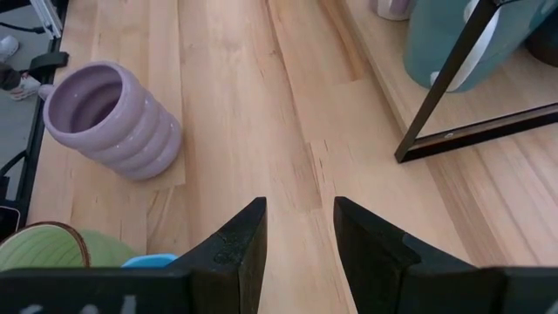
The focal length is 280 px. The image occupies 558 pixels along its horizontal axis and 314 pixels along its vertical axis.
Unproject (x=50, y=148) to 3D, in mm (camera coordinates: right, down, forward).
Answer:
(-294, -13, 363)

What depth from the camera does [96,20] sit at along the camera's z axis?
45.8 cm

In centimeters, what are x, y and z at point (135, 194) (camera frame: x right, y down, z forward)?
(-16.0, 4.0, 31.8)

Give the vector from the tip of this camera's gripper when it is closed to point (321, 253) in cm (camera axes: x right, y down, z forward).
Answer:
(3.0, 6.9, 15.4)

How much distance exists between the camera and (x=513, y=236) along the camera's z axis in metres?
0.24

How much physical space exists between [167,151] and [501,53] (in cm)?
31.1

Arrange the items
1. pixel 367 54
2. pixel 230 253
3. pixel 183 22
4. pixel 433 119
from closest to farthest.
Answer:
pixel 230 253
pixel 433 119
pixel 367 54
pixel 183 22

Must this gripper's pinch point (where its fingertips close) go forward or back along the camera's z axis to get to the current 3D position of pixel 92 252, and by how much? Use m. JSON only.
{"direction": "forward", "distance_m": 0.083}

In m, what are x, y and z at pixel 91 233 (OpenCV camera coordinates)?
(-0.139, 0.055, 0.209)

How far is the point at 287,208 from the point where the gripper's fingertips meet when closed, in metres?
0.18

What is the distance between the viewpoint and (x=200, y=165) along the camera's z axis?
12.60 inches

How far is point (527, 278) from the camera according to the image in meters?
0.04

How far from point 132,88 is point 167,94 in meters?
0.13

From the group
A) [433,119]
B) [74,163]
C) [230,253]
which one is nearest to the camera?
[230,253]

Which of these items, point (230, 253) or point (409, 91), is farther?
point (409, 91)

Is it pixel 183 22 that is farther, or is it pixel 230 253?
pixel 183 22

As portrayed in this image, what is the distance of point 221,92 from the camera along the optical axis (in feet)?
1.18

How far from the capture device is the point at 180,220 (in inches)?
11.71

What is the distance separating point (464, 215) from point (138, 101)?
0.31m

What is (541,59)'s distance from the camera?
10.01 inches

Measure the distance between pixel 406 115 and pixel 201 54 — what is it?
279mm

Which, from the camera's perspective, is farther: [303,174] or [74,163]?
[74,163]

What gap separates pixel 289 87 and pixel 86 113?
21.8 centimetres

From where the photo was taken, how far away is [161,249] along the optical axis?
0.945ft

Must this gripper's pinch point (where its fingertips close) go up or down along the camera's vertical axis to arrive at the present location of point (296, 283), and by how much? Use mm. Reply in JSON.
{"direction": "down", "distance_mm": 94}

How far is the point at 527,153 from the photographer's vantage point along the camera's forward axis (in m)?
0.27

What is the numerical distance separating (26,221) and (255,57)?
1.101 feet
